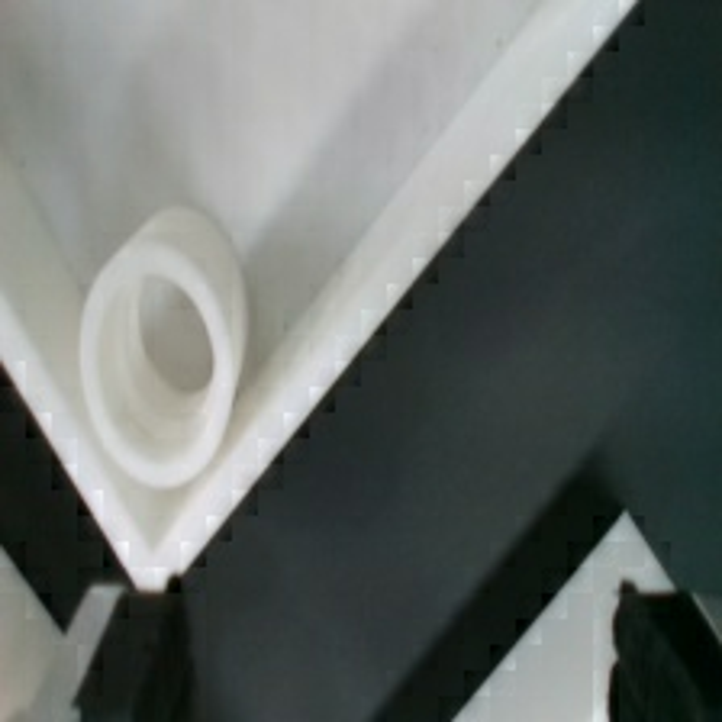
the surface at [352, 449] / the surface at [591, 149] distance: 0.09 meters
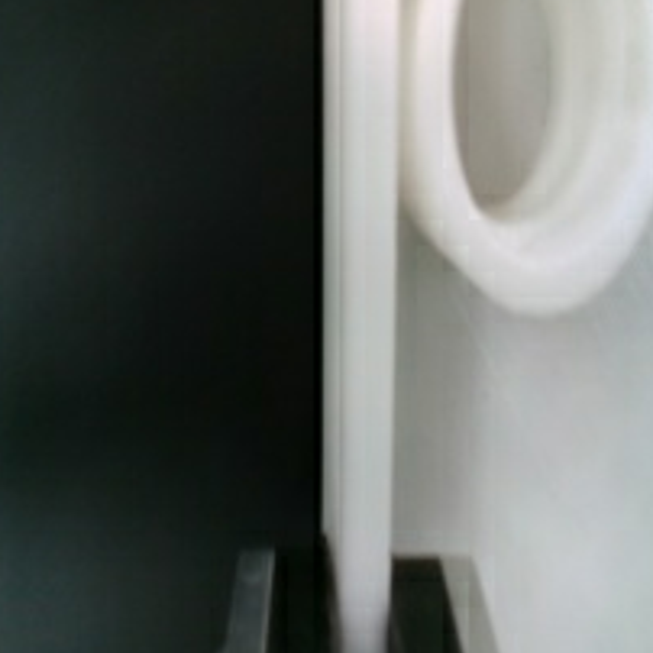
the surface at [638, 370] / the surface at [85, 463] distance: 0.12 meters
